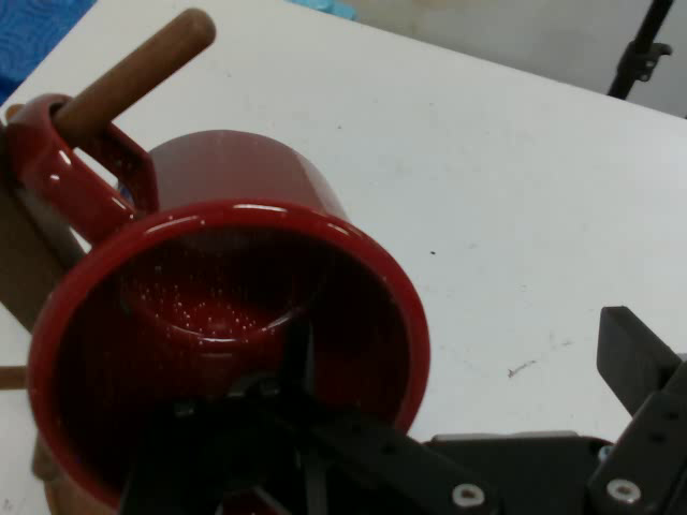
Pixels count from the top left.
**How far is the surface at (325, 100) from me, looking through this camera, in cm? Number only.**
54.9

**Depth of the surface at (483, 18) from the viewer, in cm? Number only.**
104.4

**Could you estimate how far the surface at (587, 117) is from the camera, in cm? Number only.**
54.1

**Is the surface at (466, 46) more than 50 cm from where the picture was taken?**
Yes.

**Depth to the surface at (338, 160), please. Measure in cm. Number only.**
51.3

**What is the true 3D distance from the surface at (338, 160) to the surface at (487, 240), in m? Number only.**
0.133

